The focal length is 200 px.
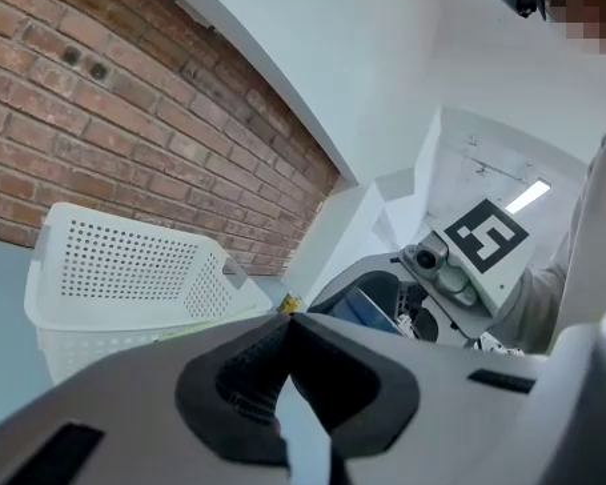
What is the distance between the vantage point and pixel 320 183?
994 millimetres

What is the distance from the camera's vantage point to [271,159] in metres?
0.68

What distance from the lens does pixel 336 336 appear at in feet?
0.28

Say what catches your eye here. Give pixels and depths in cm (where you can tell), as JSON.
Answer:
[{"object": "white perforated basket", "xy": [124, 280], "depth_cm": 34.4}, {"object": "brick wall", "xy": [24, 107]}]

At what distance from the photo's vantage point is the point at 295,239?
1.09 m

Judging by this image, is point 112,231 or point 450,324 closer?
point 450,324

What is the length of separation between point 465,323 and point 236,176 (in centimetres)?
65.6

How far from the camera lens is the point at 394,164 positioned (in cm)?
94.5

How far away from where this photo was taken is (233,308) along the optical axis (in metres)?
0.42

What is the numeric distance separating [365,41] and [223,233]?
896 mm

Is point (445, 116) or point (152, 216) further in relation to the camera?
point (445, 116)

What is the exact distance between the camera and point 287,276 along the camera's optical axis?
45.85 inches

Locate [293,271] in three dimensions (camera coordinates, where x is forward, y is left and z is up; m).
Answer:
(1.150, 0.053, -0.165)

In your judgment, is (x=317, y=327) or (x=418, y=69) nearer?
(x=317, y=327)

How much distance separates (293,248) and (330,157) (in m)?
0.53

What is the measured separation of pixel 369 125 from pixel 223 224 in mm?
765

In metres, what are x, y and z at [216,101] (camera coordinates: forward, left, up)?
(0.431, 0.231, 0.374)

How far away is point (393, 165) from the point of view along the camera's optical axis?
3.114 ft
